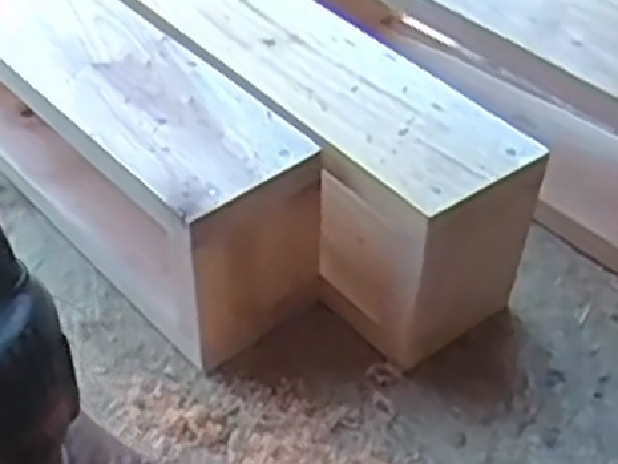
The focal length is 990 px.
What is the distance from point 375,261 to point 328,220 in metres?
0.051

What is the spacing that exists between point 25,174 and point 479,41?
0.380m

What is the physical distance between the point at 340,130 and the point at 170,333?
19.3cm

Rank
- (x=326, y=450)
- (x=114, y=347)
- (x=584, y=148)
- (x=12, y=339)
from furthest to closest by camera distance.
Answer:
(x=584, y=148)
(x=114, y=347)
(x=326, y=450)
(x=12, y=339)

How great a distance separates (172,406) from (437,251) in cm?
20.8

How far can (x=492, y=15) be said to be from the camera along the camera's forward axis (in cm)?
76.5

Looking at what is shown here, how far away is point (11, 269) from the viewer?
1.101 ft

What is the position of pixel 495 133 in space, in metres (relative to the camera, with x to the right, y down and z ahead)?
(0.122, -0.065, 0.659)

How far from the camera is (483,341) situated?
726mm

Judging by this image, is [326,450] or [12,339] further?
[326,450]

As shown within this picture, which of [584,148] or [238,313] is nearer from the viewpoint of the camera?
[238,313]

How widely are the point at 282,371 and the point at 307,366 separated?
23 millimetres

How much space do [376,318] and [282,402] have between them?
0.090 metres

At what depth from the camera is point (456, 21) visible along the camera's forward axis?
0.772 meters

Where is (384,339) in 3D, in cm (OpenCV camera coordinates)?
(5.3, 7.5, 70.0)

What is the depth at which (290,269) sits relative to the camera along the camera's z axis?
705 mm

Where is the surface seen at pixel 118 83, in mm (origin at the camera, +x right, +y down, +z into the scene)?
(-134, -105, 693)

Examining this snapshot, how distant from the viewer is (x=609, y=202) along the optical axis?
2.625ft

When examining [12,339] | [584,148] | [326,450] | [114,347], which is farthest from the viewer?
[584,148]

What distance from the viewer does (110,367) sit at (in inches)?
27.56

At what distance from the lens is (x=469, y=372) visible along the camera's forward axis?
2.321 feet

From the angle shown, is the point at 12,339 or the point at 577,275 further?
the point at 577,275

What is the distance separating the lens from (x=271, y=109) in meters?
0.677
